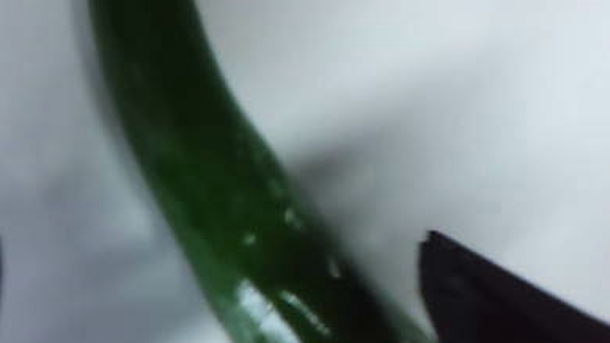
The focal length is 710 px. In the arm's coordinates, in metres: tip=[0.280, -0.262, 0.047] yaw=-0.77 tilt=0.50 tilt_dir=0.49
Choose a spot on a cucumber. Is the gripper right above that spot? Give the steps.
Cucumber: pixel (233, 208)
Going straight down, the gripper lands at: (211, 258)
Offset right in the image ≈ 0.003 m
Offset up in the image ≈ 0.010 m
Image right, in the arm's axes = (cos(yaw), sin(yaw)) = (cos(-0.77), sin(-0.77)) = (0.718, -0.696)
Image up, in the arm's axes = (-sin(yaw), cos(yaw)) = (0.696, 0.718)
Move = offset right × image right + offset up × image up = 0.003 × (0.718, -0.696) + 0.010 × (0.696, 0.718) = (0.009, 0.005) m
New position = tip + move = (0.280, -0.262) + (0.009, 0.005) = (0.289, -0.257) m
Length of the move = √(0.009² + 0.005²) = 0.010 m
Lined up (within 0.02 m)? 0.010 < 0.02, so yes
